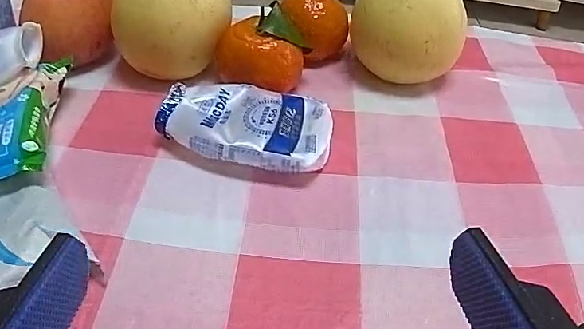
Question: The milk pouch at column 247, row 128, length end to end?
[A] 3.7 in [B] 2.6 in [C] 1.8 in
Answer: [A] 3.7 in

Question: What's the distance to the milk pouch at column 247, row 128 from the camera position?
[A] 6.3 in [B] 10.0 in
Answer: [B] 10.0 in

